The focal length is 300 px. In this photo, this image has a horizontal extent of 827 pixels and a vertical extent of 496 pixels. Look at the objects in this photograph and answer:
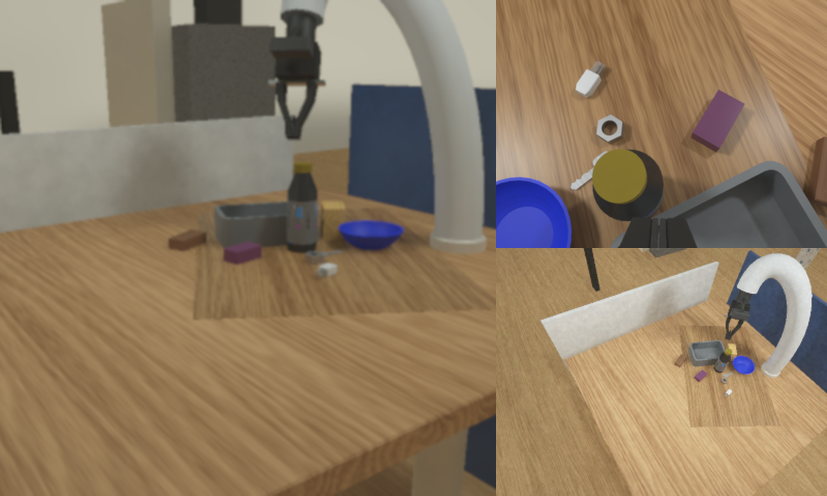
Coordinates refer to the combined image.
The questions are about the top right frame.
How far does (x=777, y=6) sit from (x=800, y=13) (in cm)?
2.8

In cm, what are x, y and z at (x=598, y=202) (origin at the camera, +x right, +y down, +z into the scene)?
(-4.2, 5.3, 19.9)

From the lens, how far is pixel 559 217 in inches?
11.14

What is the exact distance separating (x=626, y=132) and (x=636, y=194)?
0.166 meters

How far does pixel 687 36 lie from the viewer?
1.181ft

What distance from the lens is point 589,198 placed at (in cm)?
30.2

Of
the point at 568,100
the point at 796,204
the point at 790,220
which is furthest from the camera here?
the point at 568,100

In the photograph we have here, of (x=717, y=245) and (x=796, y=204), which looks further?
(x=717, y=245)

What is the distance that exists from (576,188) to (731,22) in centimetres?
26.6

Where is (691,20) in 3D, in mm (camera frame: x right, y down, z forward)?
(37, -128, 366)

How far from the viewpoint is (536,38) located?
14.17 inches

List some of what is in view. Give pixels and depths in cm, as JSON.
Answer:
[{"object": "bowl", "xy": [530, 215], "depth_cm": 29.4}, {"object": "nut", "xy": [608, 122], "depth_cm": 31.8}, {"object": "bottle", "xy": [627, 184], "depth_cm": 16.3}, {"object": "plug", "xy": [590, 80], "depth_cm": 32.8}, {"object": "block", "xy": [717, 121], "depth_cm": 30.5}]

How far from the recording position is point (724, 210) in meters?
0.295

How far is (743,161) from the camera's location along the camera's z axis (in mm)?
313

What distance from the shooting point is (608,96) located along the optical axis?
33.6 cm

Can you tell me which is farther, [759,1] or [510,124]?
[759,1]

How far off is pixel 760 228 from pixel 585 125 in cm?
21.0

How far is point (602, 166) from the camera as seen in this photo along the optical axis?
6.55 inches
